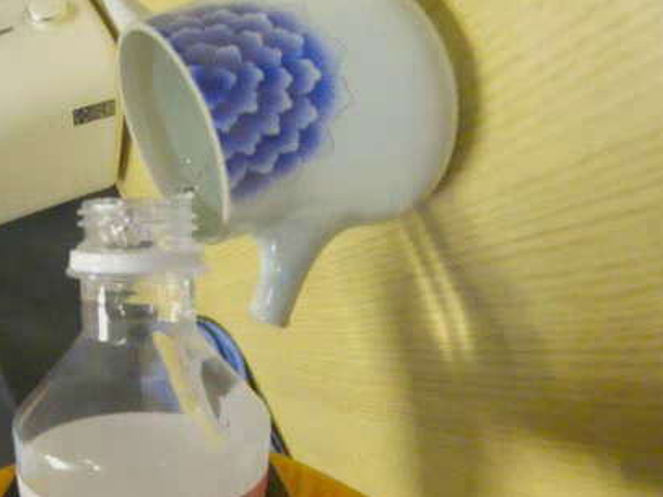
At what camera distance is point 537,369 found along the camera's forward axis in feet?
0.532

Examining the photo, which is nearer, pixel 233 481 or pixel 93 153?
pixel 233 481

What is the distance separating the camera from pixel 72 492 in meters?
0.086

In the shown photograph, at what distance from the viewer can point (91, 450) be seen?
90 mm

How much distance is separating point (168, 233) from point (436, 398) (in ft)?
0.509

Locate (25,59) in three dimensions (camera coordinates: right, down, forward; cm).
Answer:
(-18.9, -14.4, 27.3)

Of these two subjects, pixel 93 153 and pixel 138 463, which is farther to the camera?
pixel 93 153

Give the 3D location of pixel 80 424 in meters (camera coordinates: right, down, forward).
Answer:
(-0.049, 0.043, 0.092)

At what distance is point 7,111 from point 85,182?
17.3cm

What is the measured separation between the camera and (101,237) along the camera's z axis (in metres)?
0.103

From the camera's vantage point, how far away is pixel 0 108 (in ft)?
0.882

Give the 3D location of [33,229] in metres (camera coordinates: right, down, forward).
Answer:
(-0.313, -0.023, 0.484)

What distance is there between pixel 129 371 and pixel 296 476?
0.197ft

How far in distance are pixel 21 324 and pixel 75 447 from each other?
45.3 cm

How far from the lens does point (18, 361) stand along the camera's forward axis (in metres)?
0.446

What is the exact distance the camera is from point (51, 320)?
0.473 metres

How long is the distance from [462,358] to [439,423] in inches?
1.80

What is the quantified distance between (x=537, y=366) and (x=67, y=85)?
31.8 cm

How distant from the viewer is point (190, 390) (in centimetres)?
10.4

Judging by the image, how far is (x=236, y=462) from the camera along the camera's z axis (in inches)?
4.03
